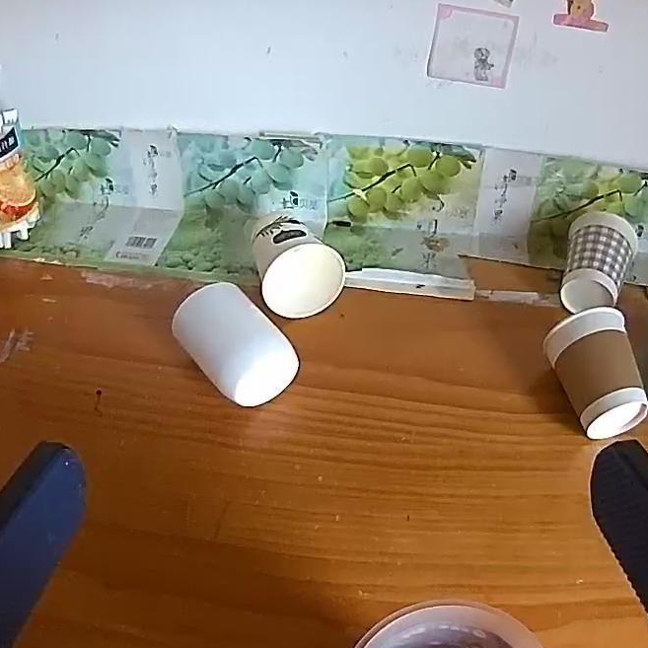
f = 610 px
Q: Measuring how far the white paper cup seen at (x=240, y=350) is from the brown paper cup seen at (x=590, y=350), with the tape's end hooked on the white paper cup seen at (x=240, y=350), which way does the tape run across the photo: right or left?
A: right
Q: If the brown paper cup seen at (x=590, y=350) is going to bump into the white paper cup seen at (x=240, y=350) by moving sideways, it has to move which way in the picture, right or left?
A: left
